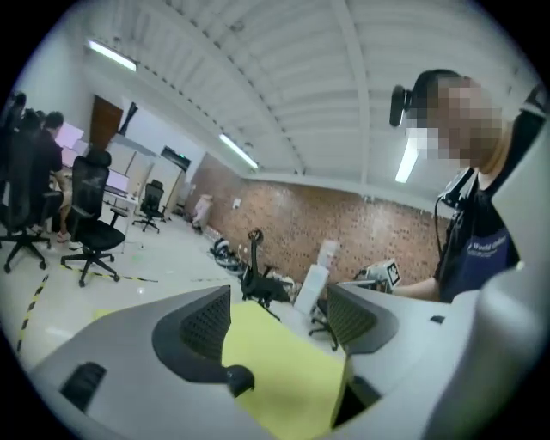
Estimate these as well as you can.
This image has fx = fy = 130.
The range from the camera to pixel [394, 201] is 1.94 m.
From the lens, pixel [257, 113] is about 1.71 m away.
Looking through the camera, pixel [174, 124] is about 2.14 m away.
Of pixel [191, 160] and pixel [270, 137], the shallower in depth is pixel [270, 137].
